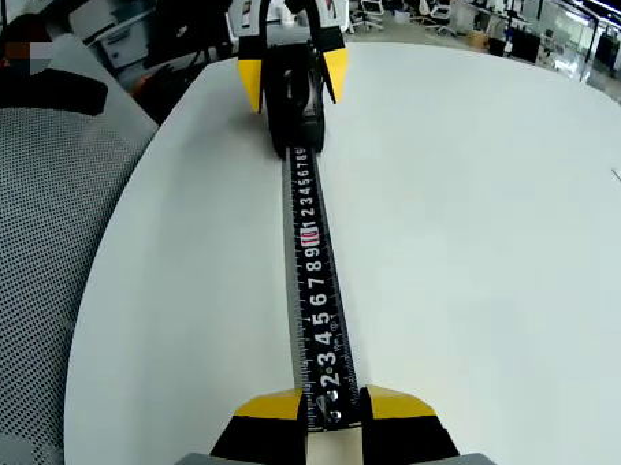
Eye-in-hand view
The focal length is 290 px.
(1) What is the distance between the spot at column 443, row 86 and the spot at column 147, row 62, measured point to point in centimetres?
Solution: 122.8
(2) Can you tell how far the spot at column 103, row 223 is from the camera in centimetres?
Solution: 24.2
(3) Figure out the depth difference between the spot at column 443, row 86 and the closer spot at column 264, row 279
Report lengths in centimetres.
Solution: 17.3
(4) If you measured straight from the spot at column 372, row 289 to the spot at column 103, row 223 with a ruler, what would you get in centimetres?
Solution: 26.5
(5) I'd like to know the distance between the spot at column 345, row 367 and the spot at column 264, row 279. Report lengths in centimetres.
Solution: 7.2
